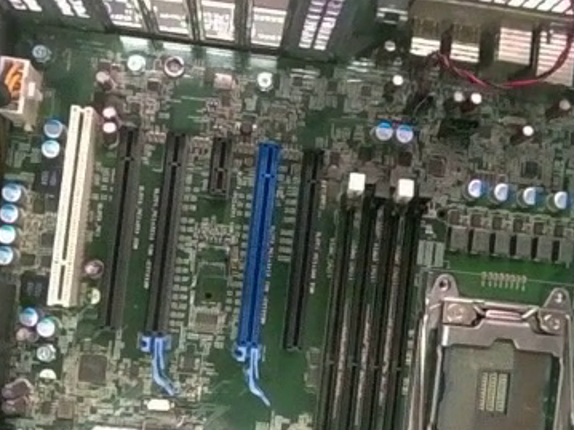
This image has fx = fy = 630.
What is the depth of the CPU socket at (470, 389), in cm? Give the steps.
Real size ≈ 7.7 cm
Edge pixels: (411, 385), (572, 396)
Size in the image = sqrt((572 - 411)^2 + (396 - 385)^2) = 161 px
Distance from the camera = focal length * real size / size in the image = 630 * 7.7 / 161 = 30.1 cm
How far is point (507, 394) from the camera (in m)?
0.29
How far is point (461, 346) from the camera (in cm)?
28.9
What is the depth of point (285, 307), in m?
0.28
